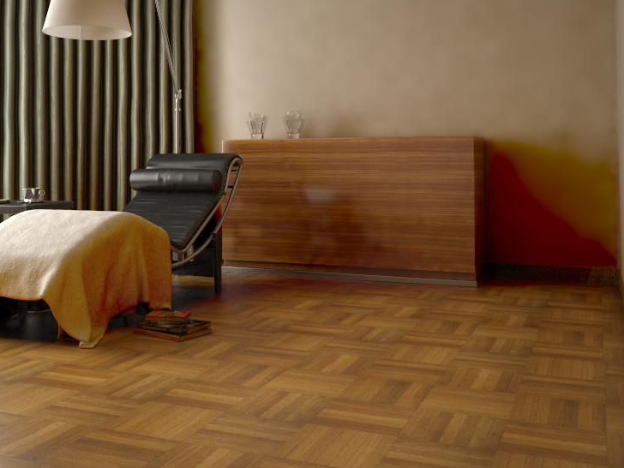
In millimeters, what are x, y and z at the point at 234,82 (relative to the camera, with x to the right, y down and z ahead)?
(-573, -1117, 5504)

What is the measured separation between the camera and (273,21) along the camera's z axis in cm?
535

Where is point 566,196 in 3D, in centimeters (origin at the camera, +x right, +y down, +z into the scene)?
(157, -24, 479)

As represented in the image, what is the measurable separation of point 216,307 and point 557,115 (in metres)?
2.45

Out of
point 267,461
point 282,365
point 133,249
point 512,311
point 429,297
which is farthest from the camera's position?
point 429,297

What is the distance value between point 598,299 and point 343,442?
260 cm

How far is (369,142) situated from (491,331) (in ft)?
5.53

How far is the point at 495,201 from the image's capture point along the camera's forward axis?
494 centimetres

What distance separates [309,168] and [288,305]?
3.93 ft

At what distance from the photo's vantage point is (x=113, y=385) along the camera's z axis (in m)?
2.57

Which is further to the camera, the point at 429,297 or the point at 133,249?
the point at 429,297

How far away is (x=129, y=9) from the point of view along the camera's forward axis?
5.24 m

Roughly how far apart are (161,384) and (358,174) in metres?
2.50

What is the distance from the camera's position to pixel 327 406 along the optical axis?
2.38 metres

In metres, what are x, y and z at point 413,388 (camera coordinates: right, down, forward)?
(0.33, 0.50, 2.58)

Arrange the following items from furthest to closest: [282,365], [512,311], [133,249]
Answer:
[512,311] → [133,249] → [282,365]

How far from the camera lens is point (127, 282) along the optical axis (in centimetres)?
344

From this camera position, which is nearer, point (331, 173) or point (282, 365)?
point (282, 365)

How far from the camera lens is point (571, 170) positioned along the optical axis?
477cm

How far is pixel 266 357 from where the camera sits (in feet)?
9.70

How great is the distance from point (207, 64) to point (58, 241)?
8.90 feet

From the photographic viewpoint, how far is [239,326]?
3.49 metres

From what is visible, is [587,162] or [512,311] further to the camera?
[587,162]
